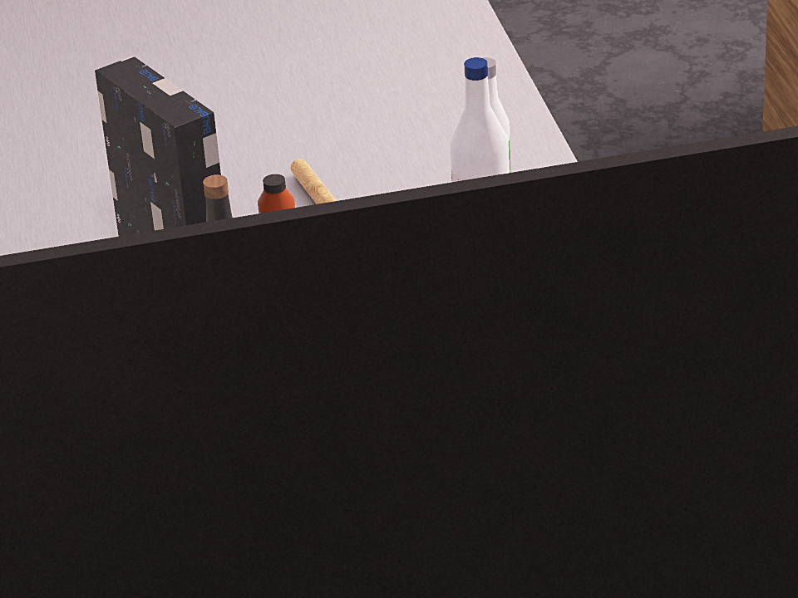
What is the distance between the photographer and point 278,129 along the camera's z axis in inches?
139.26

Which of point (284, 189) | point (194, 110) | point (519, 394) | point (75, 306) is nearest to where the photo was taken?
point (75, 306)

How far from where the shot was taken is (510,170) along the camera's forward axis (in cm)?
328.6

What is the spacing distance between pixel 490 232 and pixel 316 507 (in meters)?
0.359

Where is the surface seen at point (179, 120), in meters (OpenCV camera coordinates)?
(-0.274, -0.223, 2.996)

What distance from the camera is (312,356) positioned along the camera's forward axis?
2381mm

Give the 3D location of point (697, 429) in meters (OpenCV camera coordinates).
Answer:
(0.315, 0.139, 2.541)

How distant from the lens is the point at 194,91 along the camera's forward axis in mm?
3644

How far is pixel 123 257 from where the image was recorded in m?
2.270

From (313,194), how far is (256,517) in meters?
0.945

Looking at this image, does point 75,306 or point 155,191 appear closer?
point 75,306

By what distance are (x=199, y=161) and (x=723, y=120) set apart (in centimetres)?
187.0

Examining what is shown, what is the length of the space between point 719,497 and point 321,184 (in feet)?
3.141

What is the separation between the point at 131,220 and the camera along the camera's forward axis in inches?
126.05

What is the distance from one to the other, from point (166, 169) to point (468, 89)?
39.7cm

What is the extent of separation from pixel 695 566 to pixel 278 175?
2.891ft

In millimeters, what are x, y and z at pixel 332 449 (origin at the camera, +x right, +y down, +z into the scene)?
(-68, 154, 2450)

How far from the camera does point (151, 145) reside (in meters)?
3.057

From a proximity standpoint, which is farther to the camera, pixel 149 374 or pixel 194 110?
pixel 194 110

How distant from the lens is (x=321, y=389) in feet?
7.892

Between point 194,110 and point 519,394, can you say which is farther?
point 194,110

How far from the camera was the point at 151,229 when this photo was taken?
3.158m

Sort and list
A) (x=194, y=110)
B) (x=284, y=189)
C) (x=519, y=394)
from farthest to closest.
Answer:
(x=284, y=189) → (x=194, y=110) → (x=519, y=394)
